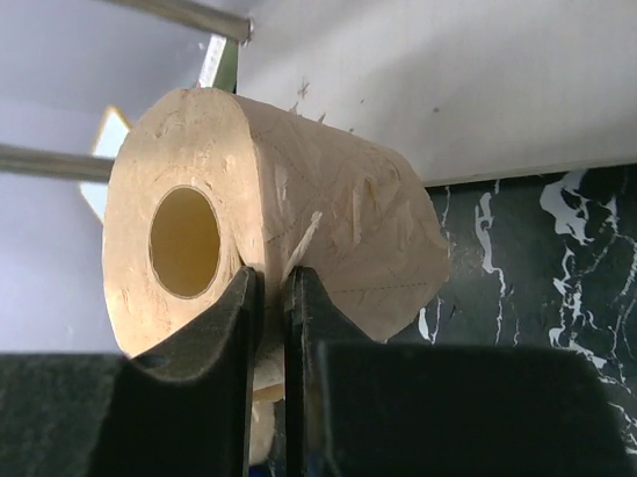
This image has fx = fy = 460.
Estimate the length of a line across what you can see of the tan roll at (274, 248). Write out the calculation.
Actual size ≈ 14.5 cm
Edges: (107, 204), (434, 292)
Size in pixels = sqrt((434 - 107)^2 + (292 - 204)^2) = 339 px
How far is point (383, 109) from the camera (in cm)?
29.1
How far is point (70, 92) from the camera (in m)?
0.85
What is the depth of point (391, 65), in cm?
28.7
